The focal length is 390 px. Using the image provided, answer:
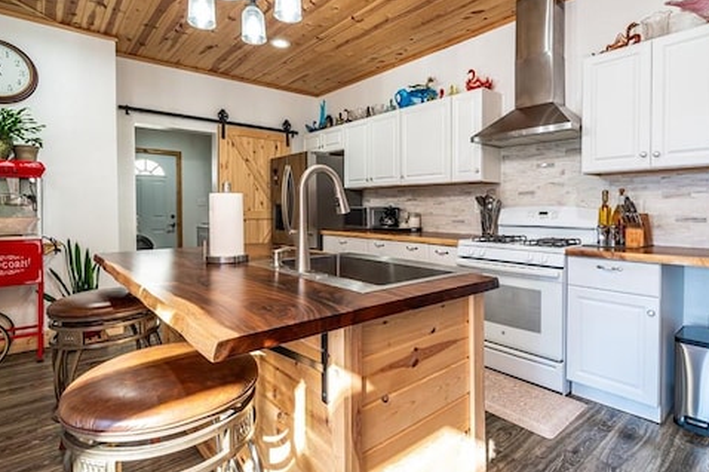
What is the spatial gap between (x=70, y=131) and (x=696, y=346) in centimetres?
476

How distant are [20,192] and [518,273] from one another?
3744mm

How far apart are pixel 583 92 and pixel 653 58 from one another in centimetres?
42

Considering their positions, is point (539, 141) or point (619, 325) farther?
point (539, 141)

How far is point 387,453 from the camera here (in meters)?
1.16

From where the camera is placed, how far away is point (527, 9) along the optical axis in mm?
2867

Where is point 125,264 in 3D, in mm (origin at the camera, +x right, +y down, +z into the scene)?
(-981, 119, 1758)

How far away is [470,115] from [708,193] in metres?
1.72

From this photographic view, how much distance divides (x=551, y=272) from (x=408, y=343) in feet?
5.39

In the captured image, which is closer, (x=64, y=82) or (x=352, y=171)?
(x=64, y=82)

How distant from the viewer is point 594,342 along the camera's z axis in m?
2.31

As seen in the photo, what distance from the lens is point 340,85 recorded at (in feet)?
16.6

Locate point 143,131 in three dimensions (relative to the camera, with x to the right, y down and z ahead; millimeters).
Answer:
(-3347, -1687, 6384)

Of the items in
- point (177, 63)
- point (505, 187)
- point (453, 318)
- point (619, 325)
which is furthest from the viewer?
point (177, 63)

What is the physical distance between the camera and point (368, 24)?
3316 mm

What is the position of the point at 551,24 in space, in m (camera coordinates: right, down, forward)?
(1.48, -1.59, 2.80)

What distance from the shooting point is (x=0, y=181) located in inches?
120

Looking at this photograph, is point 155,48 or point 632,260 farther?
point 155,48

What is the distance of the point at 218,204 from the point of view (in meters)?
1.72

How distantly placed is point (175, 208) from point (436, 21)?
17.3 feet

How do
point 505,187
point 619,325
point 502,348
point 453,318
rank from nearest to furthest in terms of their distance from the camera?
point 453,318
point 619,325
point 502,348
point 505,187

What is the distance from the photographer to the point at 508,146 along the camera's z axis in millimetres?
3300

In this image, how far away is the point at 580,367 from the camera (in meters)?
2.38
